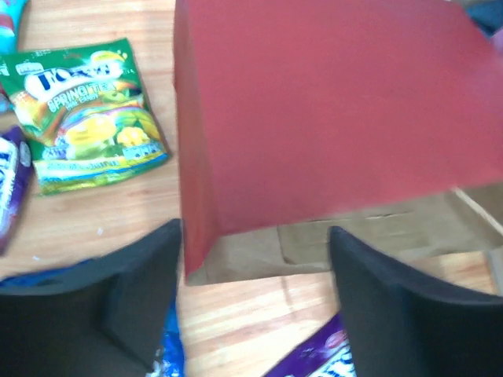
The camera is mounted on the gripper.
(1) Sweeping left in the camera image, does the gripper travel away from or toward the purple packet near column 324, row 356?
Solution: Away from.
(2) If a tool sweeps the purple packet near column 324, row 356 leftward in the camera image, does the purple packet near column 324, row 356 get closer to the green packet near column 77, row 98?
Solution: Yes.
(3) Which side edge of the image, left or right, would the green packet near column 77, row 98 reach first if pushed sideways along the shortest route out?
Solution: Left.
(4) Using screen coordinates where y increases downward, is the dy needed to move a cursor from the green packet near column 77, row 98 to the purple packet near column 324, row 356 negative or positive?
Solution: Positive.
